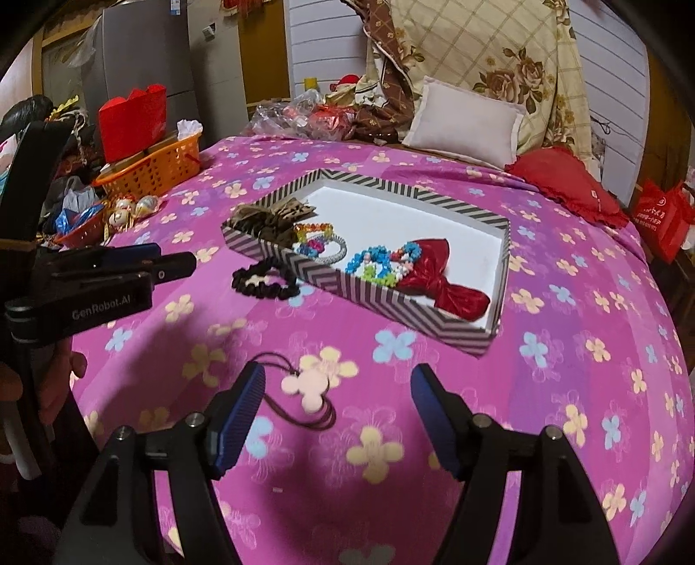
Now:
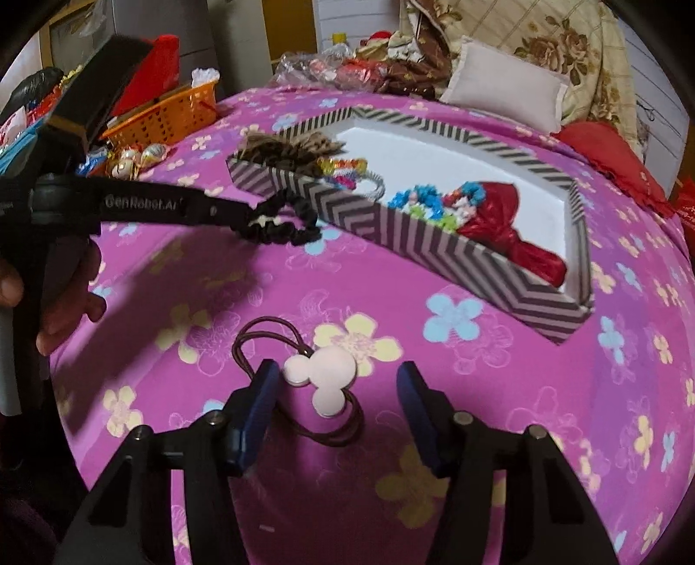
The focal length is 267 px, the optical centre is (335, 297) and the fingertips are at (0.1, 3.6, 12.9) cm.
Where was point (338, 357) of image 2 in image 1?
[316, 376]
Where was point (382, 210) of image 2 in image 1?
[341, 275]
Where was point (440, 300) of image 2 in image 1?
[384, 335]
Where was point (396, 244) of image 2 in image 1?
[353, 296]
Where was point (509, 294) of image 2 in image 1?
[433, 326]
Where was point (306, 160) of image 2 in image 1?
[285, 227]
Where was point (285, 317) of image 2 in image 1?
[279, 351]
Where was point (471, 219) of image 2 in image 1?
[409, 272]
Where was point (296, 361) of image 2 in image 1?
[289, 380]
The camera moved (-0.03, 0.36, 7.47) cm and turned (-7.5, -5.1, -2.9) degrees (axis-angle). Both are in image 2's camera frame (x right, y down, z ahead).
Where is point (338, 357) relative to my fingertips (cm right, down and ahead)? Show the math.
Match in image 1: (316, 376)
Lens distortion: too large to triangulate
Depth by eye ≈ 12.8 cm
Right of the camera = (x - centre x) × depth / focal length = (338 - 335) × 12.8 / 267 = 0.1 cm
Down from the camera = (y - centre y) × depth / focal length = (357 - 297) × 12.8 / 267 = 2.9 cm
From the fingertips = (right, down, depth) - fingertips = (0.1, 2.9, 12.8) - (0.1, 3.6, 12.9) = (0.0, -0.7, -0.1) cm
Between the fingers? yes
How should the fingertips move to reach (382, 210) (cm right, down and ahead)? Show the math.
Match in image 1: (341, 275)
Lens distortion: too large to triangulate
Depth by eye ≈ 15.3 cm
Right of the camera ≈ 2.9 cm
Down from the camera ≈ -5.2 cm
From the fingertips = (right, down, depth) - fingertips = (2.9, -5.2, 15.3) - (0.1, 3.6, 12.9) = (2.8, -8.8, 2.4) cm
Between the fingers? no
